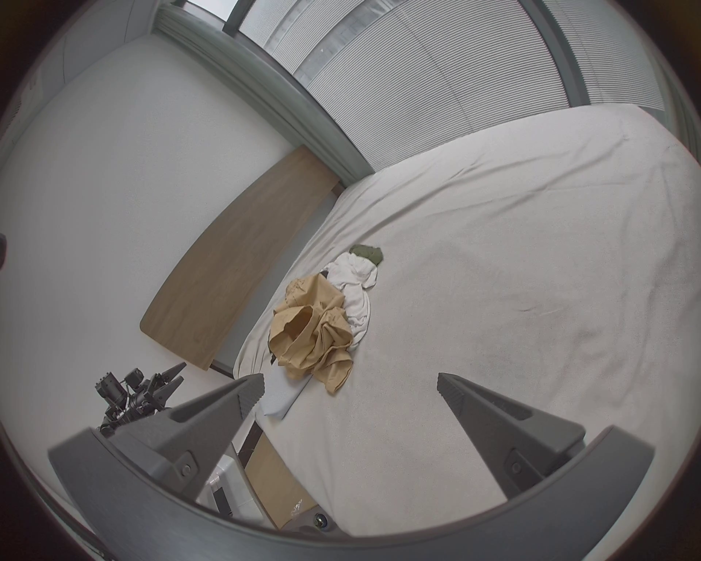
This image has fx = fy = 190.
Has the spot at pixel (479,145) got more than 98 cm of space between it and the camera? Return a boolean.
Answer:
False
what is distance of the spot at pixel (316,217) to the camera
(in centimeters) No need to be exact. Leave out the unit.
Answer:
128
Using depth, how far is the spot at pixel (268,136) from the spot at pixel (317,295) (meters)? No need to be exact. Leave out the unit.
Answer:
1.27
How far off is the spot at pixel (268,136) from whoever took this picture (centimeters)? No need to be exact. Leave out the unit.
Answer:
108
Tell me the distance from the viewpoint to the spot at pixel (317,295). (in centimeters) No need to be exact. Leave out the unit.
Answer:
56
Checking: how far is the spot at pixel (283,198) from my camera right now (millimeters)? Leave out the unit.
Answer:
1063
